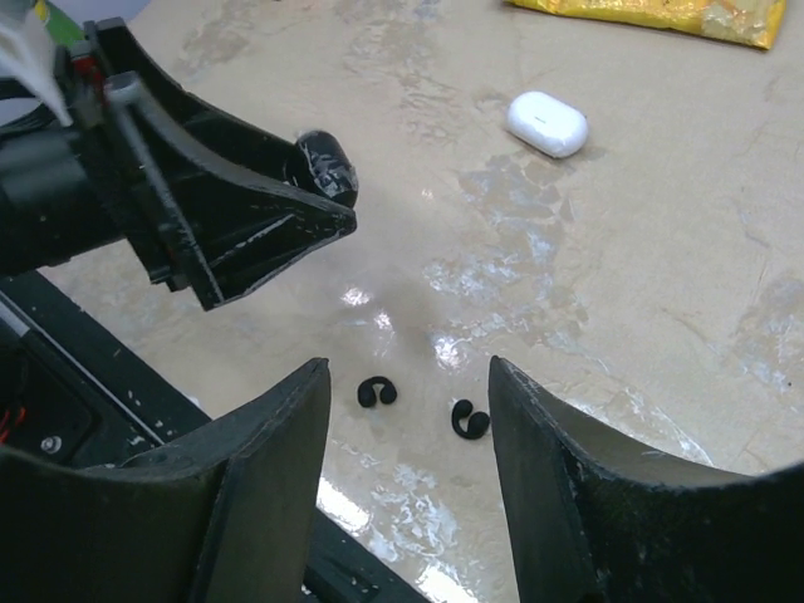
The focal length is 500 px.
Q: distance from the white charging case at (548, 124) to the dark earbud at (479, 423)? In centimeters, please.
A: About 22.8 centimeters.
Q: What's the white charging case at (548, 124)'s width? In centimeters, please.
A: About 3.8 centimeters.
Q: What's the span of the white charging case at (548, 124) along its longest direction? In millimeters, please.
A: About 64 millimeters.
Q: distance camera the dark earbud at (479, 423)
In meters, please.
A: About 0.316 meters.
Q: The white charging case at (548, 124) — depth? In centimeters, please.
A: About 37.3 centimeters.
